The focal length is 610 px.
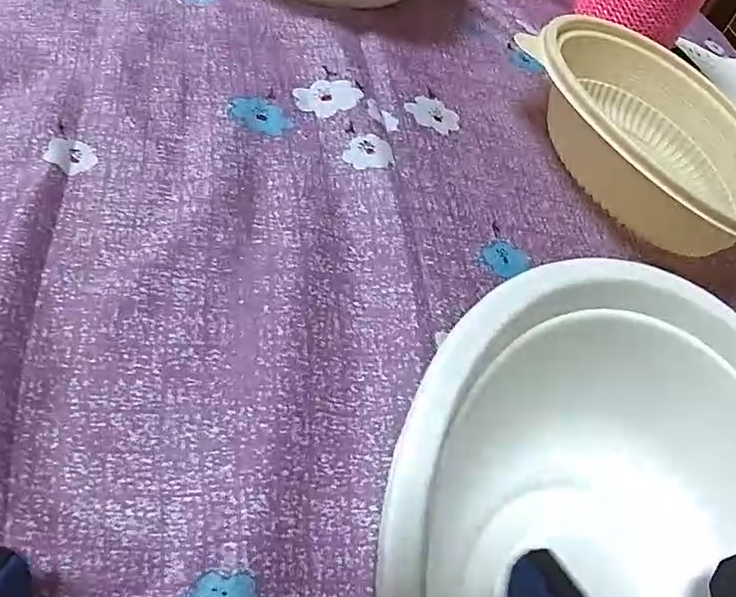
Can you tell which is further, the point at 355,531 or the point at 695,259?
the point at 695,259

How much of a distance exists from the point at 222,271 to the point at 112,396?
1.98 inches

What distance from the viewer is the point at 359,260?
19.3 centimetres

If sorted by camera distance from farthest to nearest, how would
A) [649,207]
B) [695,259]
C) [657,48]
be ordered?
[657,48] → [695,259] → [649,207]

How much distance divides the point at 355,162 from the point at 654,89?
0.21 m

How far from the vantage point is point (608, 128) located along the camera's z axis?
0.22 metres

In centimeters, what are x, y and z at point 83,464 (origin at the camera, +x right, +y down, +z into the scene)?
(-6.5, 3.7, 12.7)

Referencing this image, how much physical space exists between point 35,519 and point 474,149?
21.4cm

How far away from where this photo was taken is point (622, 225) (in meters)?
0.26

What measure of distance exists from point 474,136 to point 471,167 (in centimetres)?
2.3

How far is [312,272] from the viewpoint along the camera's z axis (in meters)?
0.18

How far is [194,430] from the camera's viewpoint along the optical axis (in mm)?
142

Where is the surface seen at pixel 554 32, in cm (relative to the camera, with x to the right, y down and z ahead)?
(8.9, -12.3, 25.6)

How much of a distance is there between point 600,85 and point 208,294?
253 millimetres

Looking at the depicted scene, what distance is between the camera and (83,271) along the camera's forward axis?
0.519ft

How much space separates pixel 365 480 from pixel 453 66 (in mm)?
218

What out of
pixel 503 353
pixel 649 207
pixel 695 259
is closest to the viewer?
pixel 503 353

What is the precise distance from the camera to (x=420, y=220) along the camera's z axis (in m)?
0.21

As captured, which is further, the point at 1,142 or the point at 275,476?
the point at 1,142

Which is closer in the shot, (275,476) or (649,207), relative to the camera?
(275,476)

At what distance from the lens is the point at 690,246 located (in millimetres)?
243

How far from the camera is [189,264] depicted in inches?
6.69

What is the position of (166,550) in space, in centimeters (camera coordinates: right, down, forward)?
(-4.4, 5.6, 12.2)
